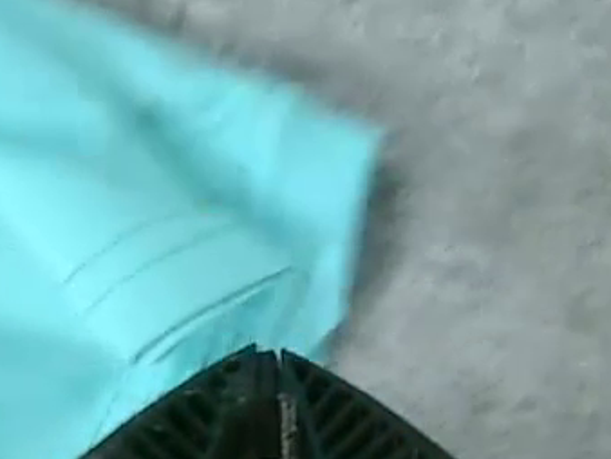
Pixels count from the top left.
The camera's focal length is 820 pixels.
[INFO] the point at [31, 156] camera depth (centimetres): 18
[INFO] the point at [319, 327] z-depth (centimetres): 20
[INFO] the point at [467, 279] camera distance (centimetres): 21
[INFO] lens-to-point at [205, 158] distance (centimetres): 19
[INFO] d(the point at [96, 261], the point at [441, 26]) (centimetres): 10
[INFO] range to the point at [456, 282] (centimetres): 21
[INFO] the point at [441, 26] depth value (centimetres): 20
